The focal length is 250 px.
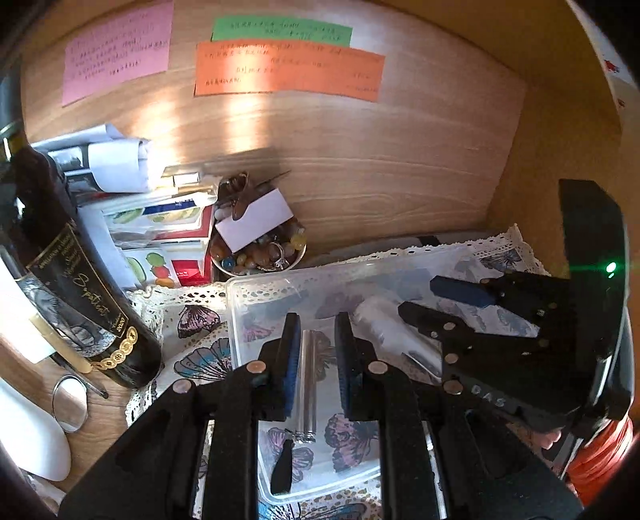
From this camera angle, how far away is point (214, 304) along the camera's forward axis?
0.721ft

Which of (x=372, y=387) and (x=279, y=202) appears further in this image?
(x=279, y=202)

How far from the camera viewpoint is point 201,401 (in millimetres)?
63

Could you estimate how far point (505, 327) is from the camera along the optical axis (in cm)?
25.4

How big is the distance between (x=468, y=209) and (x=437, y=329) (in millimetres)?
378

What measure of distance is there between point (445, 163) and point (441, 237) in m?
0.126

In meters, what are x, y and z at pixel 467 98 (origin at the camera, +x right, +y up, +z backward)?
(0.217, 0.238, -0.257)

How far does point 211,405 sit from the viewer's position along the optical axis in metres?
0.064

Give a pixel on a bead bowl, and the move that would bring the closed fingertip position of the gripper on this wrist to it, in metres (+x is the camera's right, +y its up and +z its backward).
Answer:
[260,251], offset (-0.060, 0.042, -0.112)

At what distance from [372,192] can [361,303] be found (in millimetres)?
164

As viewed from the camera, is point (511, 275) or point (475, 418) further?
point (511, 275)

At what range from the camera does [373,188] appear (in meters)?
0.330

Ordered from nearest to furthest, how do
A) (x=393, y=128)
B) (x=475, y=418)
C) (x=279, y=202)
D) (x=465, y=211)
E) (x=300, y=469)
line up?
1. (x=475, y=418)
2. (x=300, y=469)
3. (x=279, y=202)
4. (x=393, y=128)
5. (x=465, y=211)

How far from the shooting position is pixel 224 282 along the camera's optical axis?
22.1 centimetres

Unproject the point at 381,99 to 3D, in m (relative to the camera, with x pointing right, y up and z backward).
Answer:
(0.073, 0.191, -0.244)

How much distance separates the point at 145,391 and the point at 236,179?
0.229 meters

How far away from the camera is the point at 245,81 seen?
195mm

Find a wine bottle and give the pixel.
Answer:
[76, 280]

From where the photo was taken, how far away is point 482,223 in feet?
1.462
